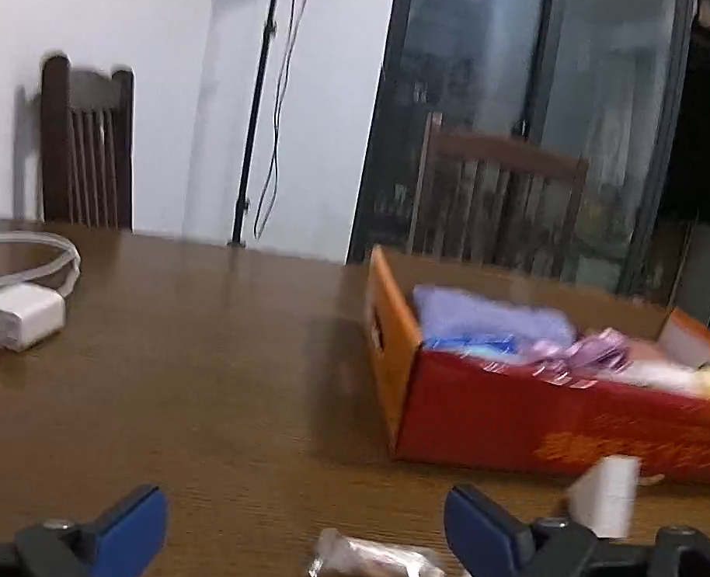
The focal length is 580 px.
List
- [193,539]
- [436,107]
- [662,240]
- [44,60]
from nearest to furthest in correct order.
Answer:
[193,539] < [44,60] < [436,107] < [662,240]

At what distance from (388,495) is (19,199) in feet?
2.46

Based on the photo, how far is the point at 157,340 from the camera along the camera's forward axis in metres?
0.41

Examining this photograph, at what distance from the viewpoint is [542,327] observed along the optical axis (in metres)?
0.49

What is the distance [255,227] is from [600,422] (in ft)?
5.79

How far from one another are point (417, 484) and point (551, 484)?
0.09 meters

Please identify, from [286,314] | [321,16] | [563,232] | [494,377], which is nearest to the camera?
[494,377]

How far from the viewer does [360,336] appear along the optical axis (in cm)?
49.2

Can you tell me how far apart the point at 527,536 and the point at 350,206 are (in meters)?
1.95

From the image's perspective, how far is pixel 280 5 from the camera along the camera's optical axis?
1759mm

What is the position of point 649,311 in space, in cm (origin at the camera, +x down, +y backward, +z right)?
(1.7, -54.1, 30.3)

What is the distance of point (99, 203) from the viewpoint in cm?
98.6

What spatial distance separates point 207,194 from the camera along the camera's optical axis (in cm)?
195.6

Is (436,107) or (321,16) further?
(436,107)

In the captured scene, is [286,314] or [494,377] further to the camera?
[286,314]

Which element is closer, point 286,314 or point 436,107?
point 286,314

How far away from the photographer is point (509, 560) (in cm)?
10.5

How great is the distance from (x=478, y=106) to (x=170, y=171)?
111.6cm

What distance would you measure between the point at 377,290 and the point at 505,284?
0.16 m

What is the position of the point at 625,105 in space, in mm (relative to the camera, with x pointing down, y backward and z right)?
(-740, -2035, 1067)

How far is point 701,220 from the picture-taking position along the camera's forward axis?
2.25 metres

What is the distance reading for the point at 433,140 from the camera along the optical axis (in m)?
1.30

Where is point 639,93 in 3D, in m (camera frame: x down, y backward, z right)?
(-0.794, -2.019, 1.131)
